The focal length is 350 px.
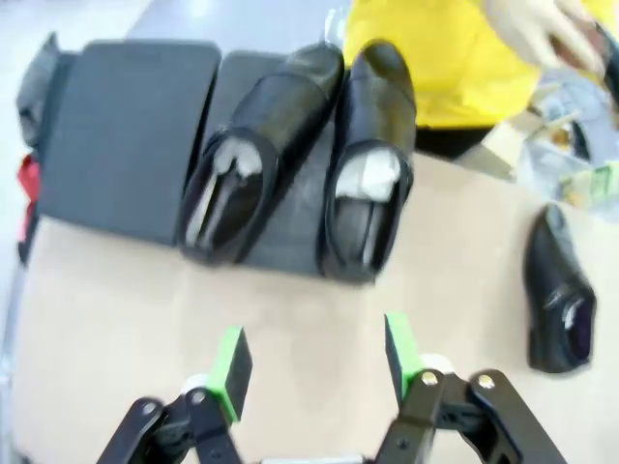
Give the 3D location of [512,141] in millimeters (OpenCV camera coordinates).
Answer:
(909, -438, 1381)

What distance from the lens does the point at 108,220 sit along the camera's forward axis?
0.362 metres

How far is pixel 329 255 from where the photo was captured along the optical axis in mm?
306

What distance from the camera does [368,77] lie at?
1.075ft

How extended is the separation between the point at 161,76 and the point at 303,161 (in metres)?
0.203

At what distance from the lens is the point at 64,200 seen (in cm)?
35.6

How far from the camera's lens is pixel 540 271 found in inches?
17.02

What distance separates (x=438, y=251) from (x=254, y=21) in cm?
177.0

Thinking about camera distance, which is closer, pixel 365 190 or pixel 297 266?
pixel 365 190

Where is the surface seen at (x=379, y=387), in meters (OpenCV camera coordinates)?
(0.085, 0.188, 0.411)

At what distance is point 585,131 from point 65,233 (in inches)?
102.01

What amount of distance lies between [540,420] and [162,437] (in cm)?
56.7

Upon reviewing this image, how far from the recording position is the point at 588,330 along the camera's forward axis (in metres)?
0.365

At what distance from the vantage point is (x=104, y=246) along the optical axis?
42.0cm

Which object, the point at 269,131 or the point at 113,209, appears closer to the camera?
the point at 269,131

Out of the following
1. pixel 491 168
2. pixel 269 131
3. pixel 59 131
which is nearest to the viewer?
pixel 269 131

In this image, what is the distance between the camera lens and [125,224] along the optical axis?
14.32 inches

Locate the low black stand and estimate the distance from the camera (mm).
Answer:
(127,127), 361 mm
